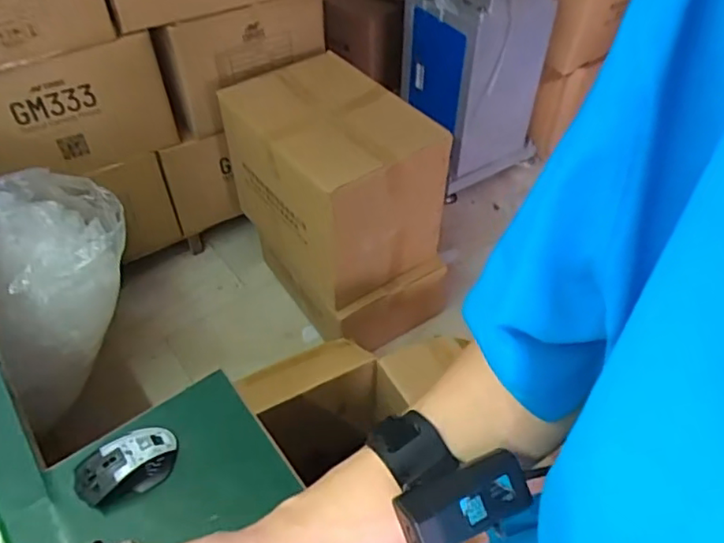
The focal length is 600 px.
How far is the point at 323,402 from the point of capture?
1210 millimetres

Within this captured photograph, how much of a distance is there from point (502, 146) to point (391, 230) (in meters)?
0.903

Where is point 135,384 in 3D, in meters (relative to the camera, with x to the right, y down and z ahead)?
(-0.626, 0.313, 1.659)

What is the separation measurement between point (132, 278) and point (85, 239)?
52.3 cm

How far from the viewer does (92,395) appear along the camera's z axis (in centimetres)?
159.2

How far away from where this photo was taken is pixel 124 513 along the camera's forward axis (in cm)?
68.5

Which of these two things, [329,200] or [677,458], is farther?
[329,200]

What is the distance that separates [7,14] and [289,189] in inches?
26.34

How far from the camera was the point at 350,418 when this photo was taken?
4.074 ft

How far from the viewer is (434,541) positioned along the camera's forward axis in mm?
294

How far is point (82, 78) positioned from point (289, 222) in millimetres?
578

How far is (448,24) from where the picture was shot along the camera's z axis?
1827 mm

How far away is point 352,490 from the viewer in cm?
33.6

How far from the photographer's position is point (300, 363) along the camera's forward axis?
1.274 meters

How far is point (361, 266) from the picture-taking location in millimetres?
1478

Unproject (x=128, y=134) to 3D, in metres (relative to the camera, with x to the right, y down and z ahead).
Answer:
(-0.603, -0.353, 1.549)

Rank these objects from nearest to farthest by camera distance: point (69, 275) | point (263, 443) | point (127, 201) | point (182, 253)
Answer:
point (263, 443) < point (69, 275) < point (127, 201) < point (182, 253)

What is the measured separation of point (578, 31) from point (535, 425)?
76.17 inches

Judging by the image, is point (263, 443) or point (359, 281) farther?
point (359, 281)

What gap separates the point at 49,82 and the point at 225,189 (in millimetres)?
571

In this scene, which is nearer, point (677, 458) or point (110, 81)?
point (677, 458)

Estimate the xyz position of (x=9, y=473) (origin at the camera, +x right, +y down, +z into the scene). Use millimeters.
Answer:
(-422, 241, 719)

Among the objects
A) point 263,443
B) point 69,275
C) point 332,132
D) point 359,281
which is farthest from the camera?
point 359,281
